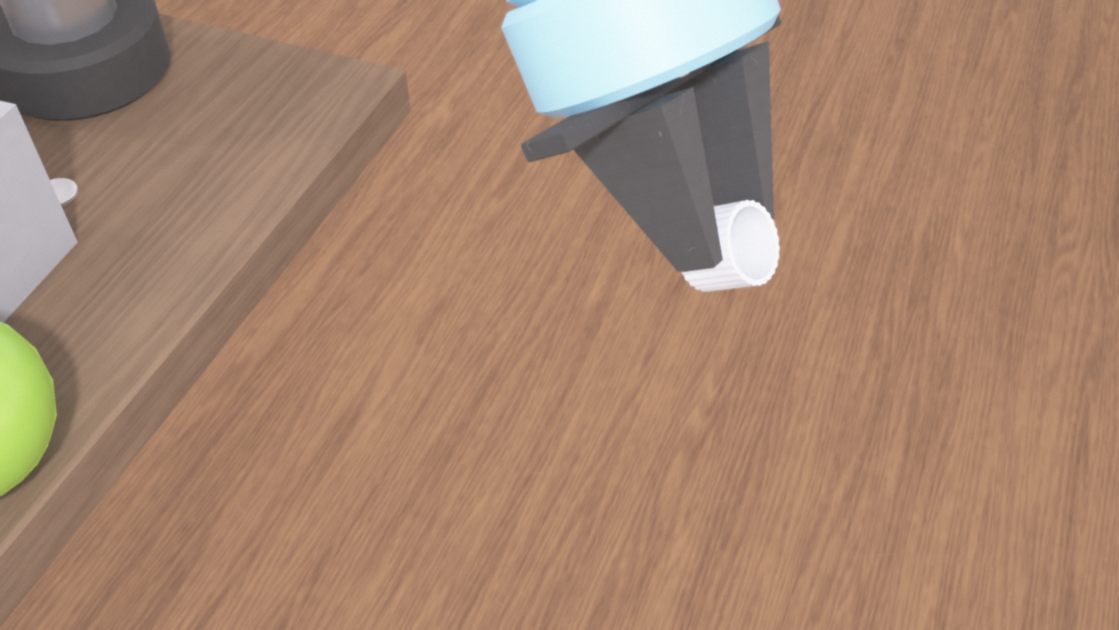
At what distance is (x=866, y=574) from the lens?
1286 mm

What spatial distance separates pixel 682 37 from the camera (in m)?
0.307

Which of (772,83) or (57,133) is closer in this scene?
(57,133)

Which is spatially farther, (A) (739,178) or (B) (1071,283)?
(B) (1071,283)

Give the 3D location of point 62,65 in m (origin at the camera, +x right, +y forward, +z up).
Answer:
(-0.238, 0.533, 0.119)

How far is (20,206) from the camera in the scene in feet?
1.502

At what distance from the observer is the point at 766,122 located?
36.0 centimetres

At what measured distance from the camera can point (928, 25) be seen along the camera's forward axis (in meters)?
2.056

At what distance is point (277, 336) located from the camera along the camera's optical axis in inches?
60.89

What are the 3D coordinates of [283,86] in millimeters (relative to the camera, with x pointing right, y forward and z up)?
(-143, 575, 118)

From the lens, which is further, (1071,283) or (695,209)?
(1071,283)

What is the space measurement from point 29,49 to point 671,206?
1.195ft

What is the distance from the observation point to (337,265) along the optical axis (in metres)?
1.641

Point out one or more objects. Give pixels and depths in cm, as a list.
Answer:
- cap [746, 249]: 37.4 cm

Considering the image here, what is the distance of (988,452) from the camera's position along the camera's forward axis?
55.14 inches

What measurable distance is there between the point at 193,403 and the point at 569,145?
126.9 cm

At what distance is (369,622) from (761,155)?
3.329ft

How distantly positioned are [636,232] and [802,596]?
630 mm
